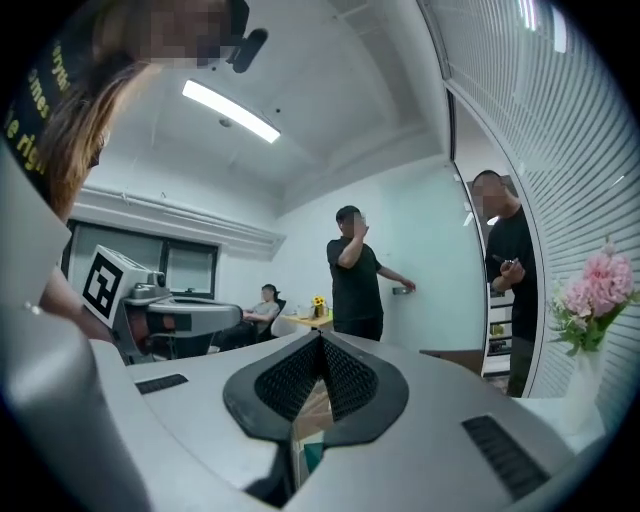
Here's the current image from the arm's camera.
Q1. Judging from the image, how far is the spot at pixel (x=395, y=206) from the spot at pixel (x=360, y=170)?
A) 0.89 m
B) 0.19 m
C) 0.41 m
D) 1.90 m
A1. A

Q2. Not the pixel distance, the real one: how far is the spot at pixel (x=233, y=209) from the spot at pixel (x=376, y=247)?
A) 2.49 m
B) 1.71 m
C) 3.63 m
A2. A

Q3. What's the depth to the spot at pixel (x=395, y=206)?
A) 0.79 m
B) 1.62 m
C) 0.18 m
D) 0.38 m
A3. B

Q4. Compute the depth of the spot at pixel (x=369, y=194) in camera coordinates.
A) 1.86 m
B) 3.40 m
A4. A

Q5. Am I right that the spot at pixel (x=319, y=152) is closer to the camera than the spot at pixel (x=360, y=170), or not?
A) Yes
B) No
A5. B

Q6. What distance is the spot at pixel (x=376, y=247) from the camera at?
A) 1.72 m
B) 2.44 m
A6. A

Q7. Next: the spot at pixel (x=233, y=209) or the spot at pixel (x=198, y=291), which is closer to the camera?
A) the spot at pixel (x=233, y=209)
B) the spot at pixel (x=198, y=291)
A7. B

